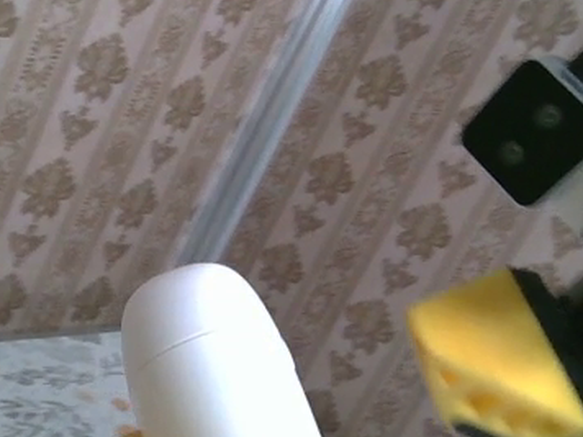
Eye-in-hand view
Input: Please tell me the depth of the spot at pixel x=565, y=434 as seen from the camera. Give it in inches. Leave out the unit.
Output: 7.2
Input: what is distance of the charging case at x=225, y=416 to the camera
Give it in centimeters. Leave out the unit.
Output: 6.8
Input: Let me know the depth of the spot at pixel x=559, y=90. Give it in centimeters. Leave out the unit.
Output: 22.5
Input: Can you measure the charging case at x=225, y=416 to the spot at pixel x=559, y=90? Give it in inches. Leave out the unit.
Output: 7.7
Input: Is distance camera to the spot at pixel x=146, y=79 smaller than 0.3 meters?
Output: nope
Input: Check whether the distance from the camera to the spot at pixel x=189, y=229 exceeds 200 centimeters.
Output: nope
